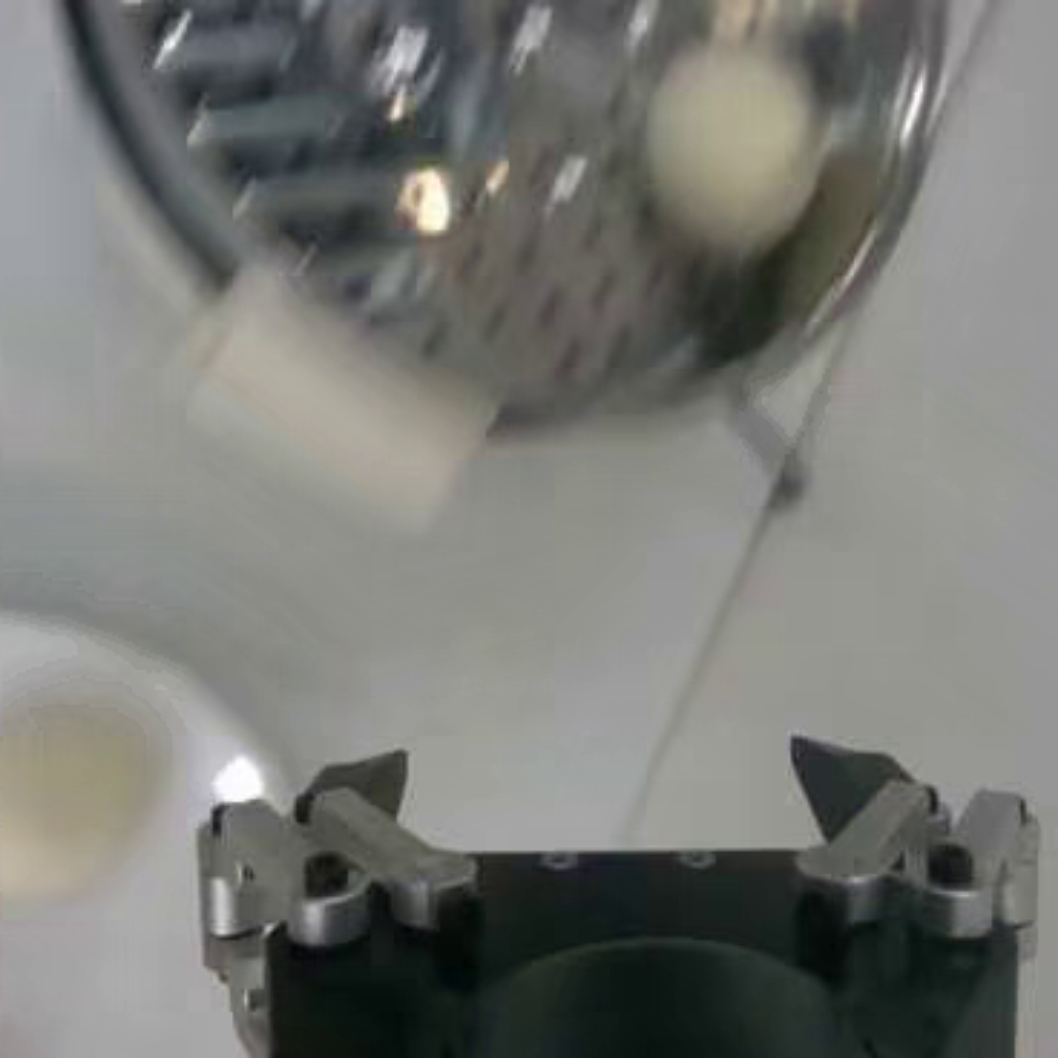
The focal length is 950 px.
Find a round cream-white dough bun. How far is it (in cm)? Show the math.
Position in the image: (737, 116)
Opposite edges: (645, 149), (820, 149)
Apparent size = 820 - 645 = 175 px
Actual size ≈ 7.1 cm
Distance from the camera = focal length · actual size / apparent size = 950 · 7.1 / 175 = 38.5 cm
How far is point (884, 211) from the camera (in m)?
0.36
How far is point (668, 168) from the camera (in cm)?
37.8
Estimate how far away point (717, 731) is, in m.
0.61
